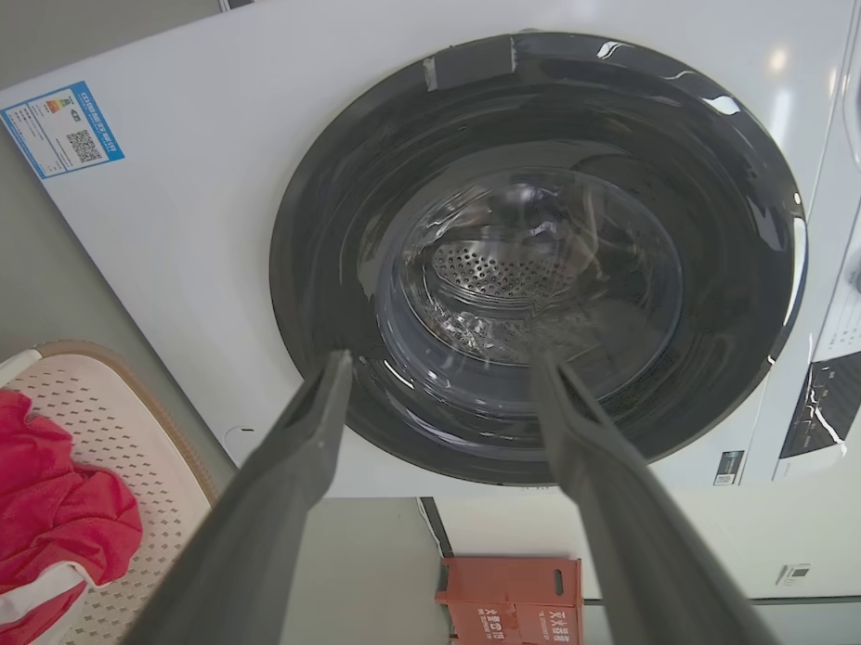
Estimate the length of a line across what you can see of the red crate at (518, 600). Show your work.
True span: about 46.7 cm
Edge pixels: (437, 600), (581, 600)
Span in the image = 581 - 437 = 144 px
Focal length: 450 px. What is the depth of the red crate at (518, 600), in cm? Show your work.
Distance = focal length * true span / span in the image = 450 * 46.7 / 144 = 145.9 cm
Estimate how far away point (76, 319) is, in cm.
49.4
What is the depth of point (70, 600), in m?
0.370
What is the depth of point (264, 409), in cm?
60.4
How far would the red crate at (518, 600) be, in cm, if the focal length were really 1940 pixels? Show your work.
Distance = focal length * true span / span in the image = 1940 * 46.7 / 144 = 629.2 cm
